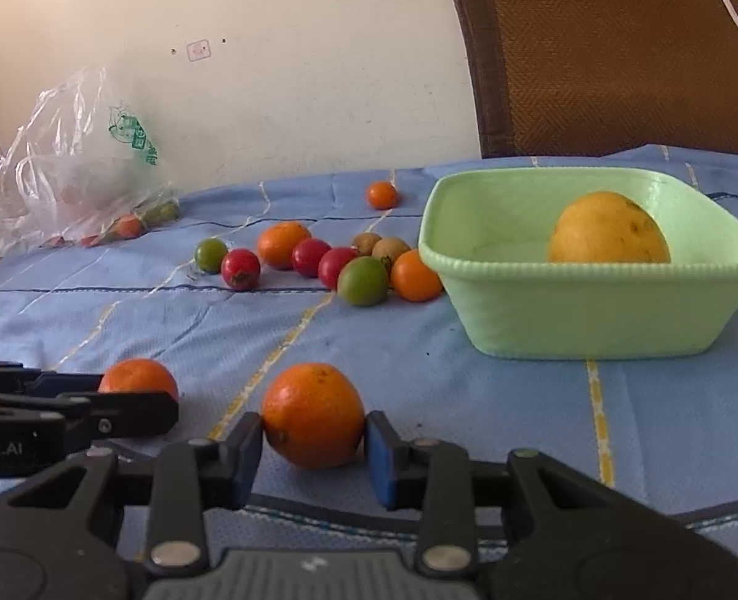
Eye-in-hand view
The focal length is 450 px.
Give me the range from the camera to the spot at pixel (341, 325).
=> About 25 cm
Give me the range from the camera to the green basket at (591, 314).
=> About 17 cm
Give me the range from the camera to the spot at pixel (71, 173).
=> About 45 cm
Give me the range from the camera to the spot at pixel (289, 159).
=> About 54 cm
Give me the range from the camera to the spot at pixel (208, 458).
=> About 9 cm
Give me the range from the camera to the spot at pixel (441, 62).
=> About 44 cm
